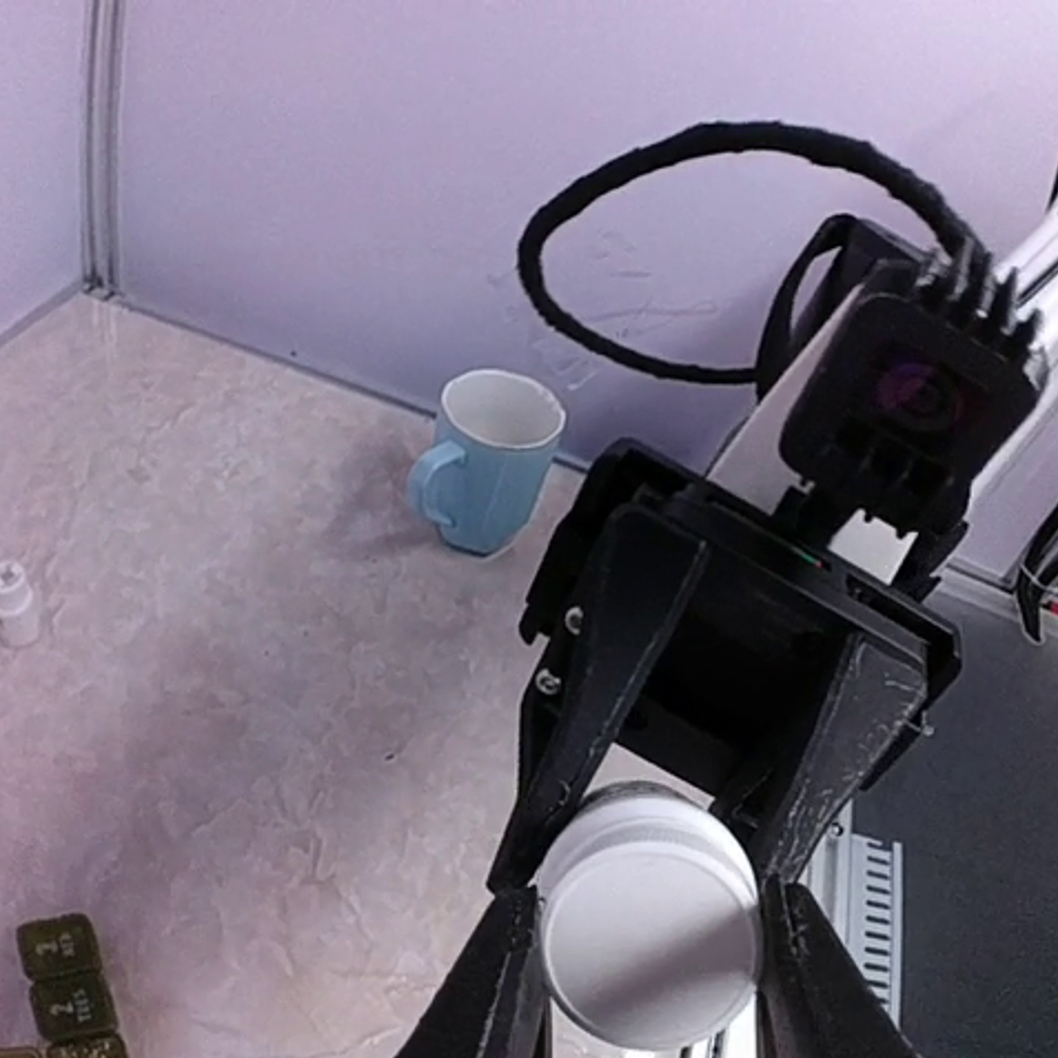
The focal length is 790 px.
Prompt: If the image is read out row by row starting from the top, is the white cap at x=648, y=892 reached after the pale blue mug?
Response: yes

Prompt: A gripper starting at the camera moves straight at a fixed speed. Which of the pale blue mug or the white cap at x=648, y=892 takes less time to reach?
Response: the white cap

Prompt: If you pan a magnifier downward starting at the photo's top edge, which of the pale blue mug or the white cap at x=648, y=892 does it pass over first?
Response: the pale blue mug

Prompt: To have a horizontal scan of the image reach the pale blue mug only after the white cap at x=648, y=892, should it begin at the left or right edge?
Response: right

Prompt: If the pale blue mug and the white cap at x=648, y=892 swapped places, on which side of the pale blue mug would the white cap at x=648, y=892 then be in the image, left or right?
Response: left

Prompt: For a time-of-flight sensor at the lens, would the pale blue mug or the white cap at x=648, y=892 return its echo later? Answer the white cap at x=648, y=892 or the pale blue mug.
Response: the pale blue mug

